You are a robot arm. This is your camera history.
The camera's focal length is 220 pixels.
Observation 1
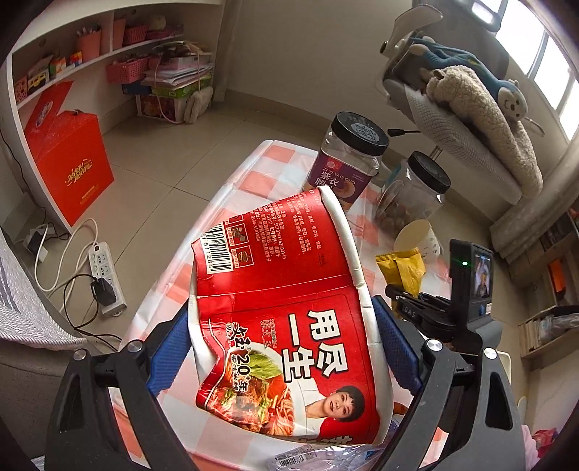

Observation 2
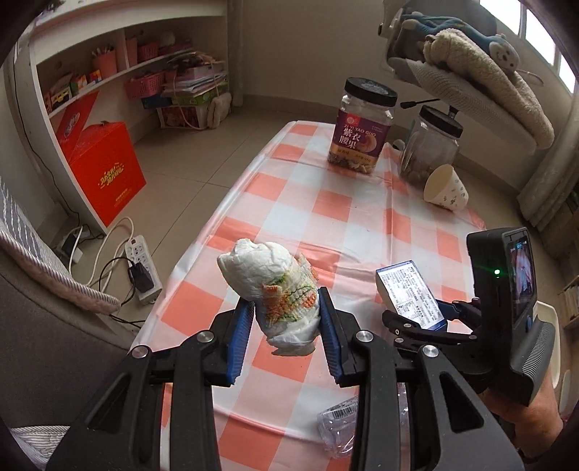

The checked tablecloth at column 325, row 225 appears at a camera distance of 0.31 m.
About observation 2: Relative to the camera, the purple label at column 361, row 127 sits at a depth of 0.32 m.
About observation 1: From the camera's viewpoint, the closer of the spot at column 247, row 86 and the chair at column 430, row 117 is the chair at column 430, row 117.
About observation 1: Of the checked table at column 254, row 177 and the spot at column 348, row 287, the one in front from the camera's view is the spot at column 348, row 287.
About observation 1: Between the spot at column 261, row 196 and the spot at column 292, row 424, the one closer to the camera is the spot at column 292, row 424.
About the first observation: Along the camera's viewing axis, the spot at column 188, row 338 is 0.09 m out.
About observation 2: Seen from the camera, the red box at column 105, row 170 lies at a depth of 0.53 m.
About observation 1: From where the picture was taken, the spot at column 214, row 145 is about 0.87 m away.
